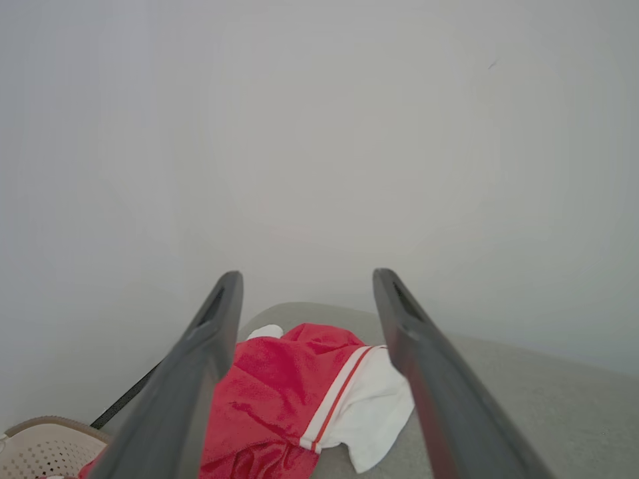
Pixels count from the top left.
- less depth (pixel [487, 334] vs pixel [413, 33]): pixel [413, 33]
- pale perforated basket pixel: [32, 452]
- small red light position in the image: no small red light in view
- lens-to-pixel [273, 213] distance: 62.1 centimeters
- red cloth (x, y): [291, 392]
